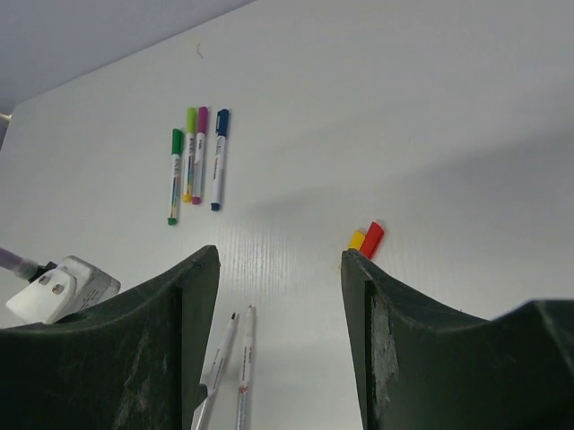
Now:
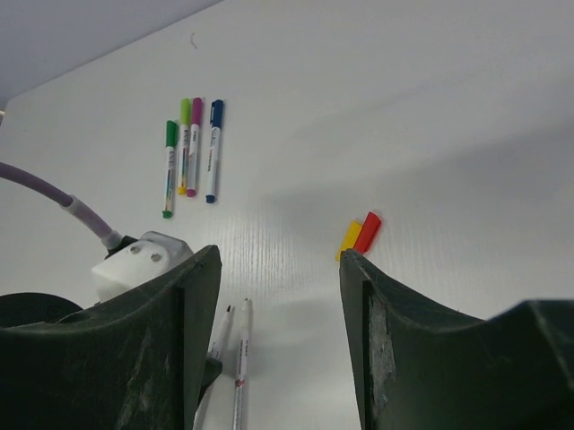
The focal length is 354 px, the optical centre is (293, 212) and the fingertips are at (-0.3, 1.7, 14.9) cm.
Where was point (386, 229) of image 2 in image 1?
[388, 238]
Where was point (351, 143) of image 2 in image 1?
[354, 151]
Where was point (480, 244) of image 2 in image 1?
[481, 249]
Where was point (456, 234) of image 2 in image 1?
[458, 240]
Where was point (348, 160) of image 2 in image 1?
[351, 168]
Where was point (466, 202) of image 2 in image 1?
[468, 209]
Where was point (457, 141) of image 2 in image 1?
[459, 149]
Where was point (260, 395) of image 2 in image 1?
[264, 403]
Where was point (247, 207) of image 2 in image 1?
[252, 214]
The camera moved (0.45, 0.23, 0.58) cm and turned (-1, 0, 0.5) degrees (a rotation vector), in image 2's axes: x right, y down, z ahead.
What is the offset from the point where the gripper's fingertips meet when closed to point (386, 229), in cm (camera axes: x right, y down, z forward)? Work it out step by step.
Same point in image 1: (388, 238)
Lens distortion: small
Corrected for the turn = (388, 238) rotated by (1, 0, -0.5) degrees = (388, 231)
Disparity in x = 388 − 386 = 2 px, too small to triangulate
Depth by eye ≈ 32.5 cm
Right of the camera = (x − centre x) × depth ÷ focal length = (386 − 293) × 32.5 ÷ 354 = 8.5 cm
Down from the camera = (y − centre y) × depth ÷ focal length = (229 − 212) × 32.5 ÷ 354 = 1.6 cm
From the fingertips = (right, down, depth) − fingertips = (8.5, 1.6, 32.5) − (-0.3, 1.7, 14.9) = (8.8, -0.1, 17.6) cm
If I closed now, would that point be between the fingertips? no
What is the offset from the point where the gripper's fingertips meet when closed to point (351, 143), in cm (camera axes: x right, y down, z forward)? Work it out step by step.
Same point in image 1: (354, 151)
Lens distortion: small
Corrected for the turn = (354, 151) rotated by (1, 0, -0.5) degrees = (354, 144)
Disparity in x = 354 − 351 = 3 px, too small to triangulate
Depth by eye ≈ 36.7 cm
Right of the camera = (x − centre x) × depth ÷ focal length = (351 − 293) × 36.7 ÷ 354 = 6.0 cm
Down from the camera = (y − centre y) × depth ÷ focal length = (143 − 212) × 36.7 ÷ 354 = -7.2 cm
From the fingertips = (right, down, depth) − fingertips = (6.0, -7.2, 36.7) − (-0.3, 1.7, 14.9) = (6.3, -8.9, 21.8) cm
If I closed now, would that point be between the fingertips? no
